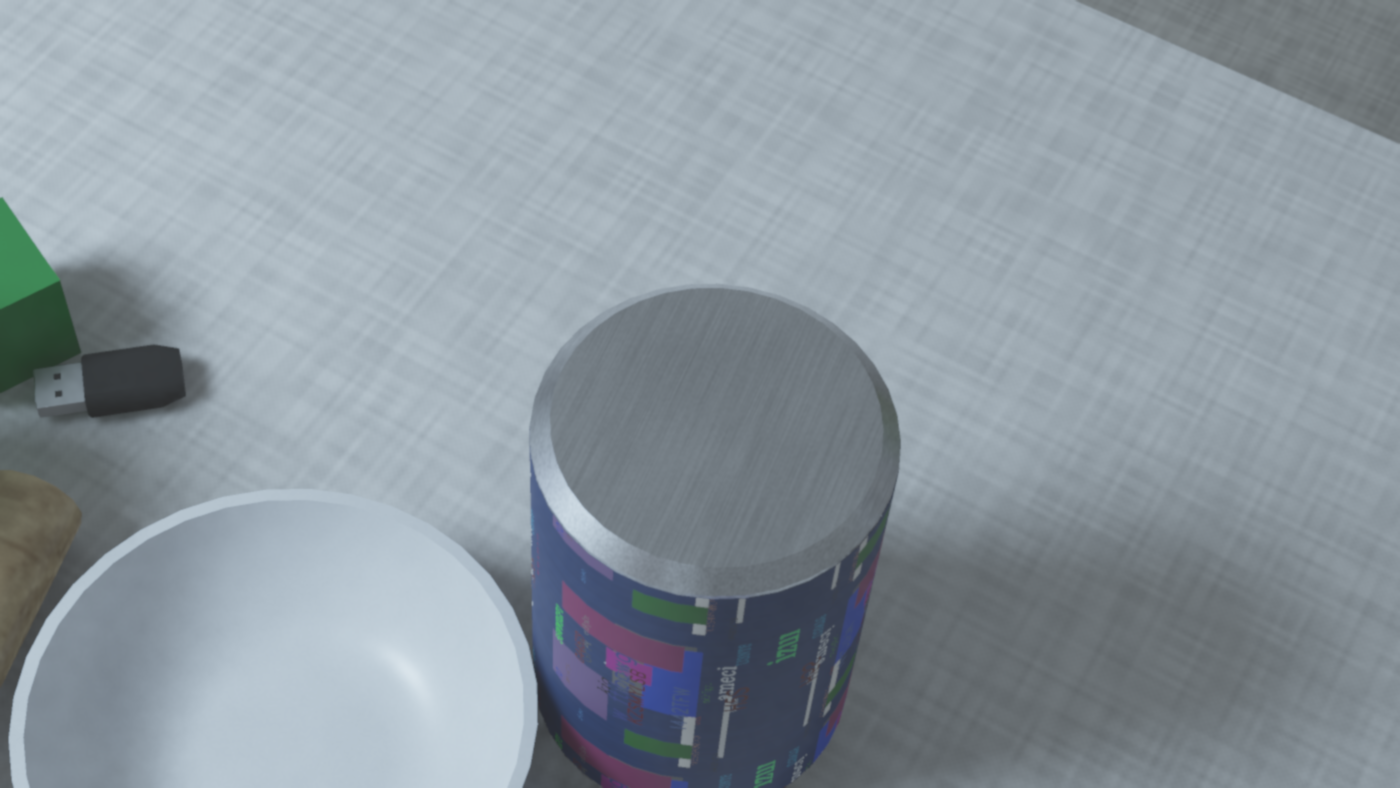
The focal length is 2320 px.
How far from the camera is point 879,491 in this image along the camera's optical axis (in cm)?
45.2

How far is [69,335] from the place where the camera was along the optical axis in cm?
58.3

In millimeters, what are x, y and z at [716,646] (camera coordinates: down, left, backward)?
(50, -3, -457)

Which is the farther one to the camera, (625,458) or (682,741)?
(682,741)

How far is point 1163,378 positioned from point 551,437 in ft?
0.699

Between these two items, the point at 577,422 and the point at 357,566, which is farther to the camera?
the point at 357,566

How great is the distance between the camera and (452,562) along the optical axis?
0.530 metres

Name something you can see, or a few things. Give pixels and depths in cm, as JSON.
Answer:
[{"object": "plug", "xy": [112, 382], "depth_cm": 57.5}]

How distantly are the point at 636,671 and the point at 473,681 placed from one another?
69 millimetres

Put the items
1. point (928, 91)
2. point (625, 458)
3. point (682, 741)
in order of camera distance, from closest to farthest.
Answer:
point (625, 458) → point (682, 741) → point (928, 91)

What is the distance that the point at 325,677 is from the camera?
0.539 metres

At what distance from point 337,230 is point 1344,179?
27.8cm

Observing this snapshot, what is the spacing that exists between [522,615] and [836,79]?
19.2cm

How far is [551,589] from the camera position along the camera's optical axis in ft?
1.560

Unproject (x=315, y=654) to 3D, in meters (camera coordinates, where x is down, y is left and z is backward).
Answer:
(0.061, 0.090, -0.542)

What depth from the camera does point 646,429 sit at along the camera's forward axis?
45.6 centimetres

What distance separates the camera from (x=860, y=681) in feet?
1.805

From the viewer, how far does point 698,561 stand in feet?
1.442
